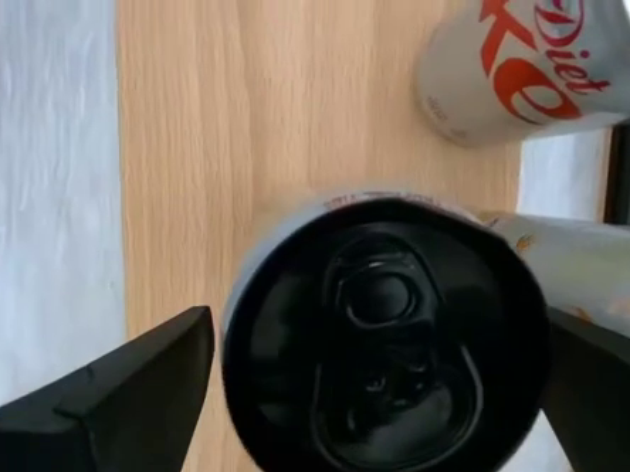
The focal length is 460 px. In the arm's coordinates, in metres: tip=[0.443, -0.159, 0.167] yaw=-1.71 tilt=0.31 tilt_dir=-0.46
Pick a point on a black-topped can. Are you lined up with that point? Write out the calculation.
Black-topped can: pixel (380, 340)
Spot straight below the gripper: (365, 333)
Error right in the picture ≈ -0.002 m
Error up in the picture ≈ 0.005 m
Picture right, in the arm's axes = (cos(yaw), sin(yaw)) = (cos(-1.71), sin(-1.71)) = (-0.139, -0.990)
Picture up, in the arm's axes = (-sin(yaw), cos(yaw)) = (0.990, -0.139)
Move = error right × picture right + error up × picture up = -0.002 × (-0.139, -0.990) + 0.005 × (0.990, -0.139) = (0.005, 0.001) m
New position = tip + move = (0.443, -0.159) + (0.005, 0.001) = (0.448, -0.158) m
Length of the move = √(0.005² + 0.001²) = 0.005 m
Lined up (within 0.02 m)? 0.005 < 0.02, so yes
